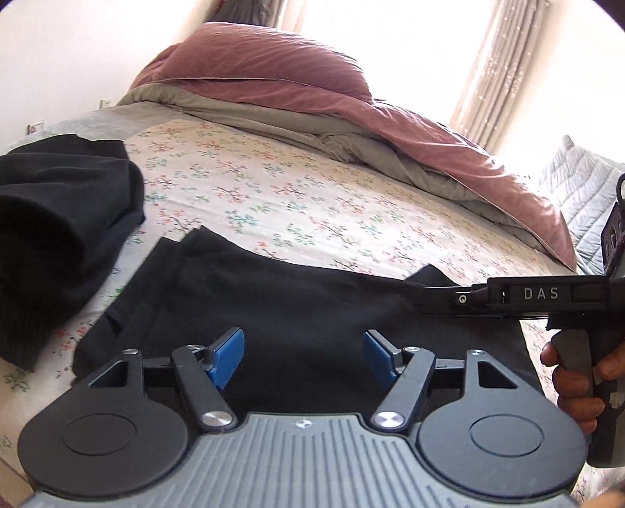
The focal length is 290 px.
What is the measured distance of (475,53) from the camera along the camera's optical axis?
1.703 meters

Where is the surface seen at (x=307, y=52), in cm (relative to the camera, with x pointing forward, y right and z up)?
(67.6, 0.8, 62.4)

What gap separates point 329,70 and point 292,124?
0.205 m

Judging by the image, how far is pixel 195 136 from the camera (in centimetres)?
56.6

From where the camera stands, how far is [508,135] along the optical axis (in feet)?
6.448

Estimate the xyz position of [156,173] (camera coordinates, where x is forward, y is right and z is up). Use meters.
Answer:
(0.414, -0.242, 0.153)

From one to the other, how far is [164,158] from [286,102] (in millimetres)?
403

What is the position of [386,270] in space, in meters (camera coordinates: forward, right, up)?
(0.394, 0.114, -0.004)

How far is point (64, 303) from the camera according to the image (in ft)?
0.518

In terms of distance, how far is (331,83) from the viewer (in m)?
0.697

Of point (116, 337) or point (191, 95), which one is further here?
point (191, 95)

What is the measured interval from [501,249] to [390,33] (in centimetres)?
232.5

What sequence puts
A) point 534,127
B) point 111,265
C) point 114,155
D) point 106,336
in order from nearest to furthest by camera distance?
1. point 106,336
2. point 111,265
3. point 114,155
4. point 534,127

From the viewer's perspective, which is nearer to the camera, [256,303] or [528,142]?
[256,303]

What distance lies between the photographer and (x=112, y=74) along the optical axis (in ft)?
3.206

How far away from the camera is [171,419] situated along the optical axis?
0.056 metres

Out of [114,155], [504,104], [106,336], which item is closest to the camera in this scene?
[106,336]

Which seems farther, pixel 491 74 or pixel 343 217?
pixel 491 74

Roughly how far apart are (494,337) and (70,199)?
0.512 metres

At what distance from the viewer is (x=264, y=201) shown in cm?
44.2

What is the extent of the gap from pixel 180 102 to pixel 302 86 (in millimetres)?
365

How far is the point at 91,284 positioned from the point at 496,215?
3.405ft

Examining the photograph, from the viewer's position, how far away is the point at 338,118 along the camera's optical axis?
2.298 feet
